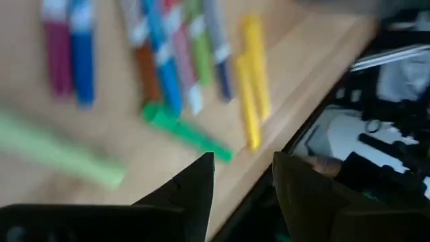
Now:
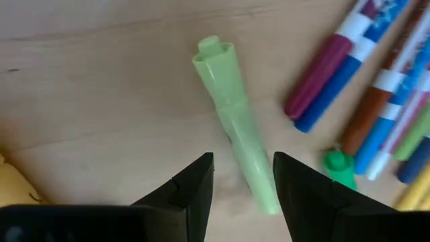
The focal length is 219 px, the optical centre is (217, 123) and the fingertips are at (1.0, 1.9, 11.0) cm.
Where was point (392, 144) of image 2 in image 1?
[191, 76]
